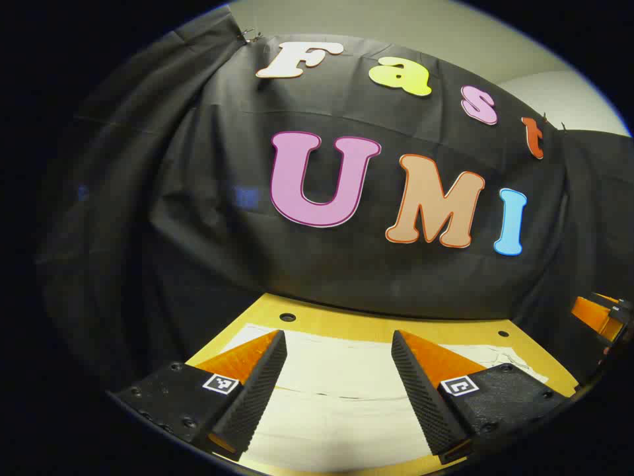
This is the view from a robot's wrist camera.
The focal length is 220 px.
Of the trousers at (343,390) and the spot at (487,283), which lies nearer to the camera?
the trousers at (343,390)

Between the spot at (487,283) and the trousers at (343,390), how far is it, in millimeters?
652 mm

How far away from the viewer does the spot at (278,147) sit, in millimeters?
570 mm

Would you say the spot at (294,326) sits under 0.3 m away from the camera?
nope

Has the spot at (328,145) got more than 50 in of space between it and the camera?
nope

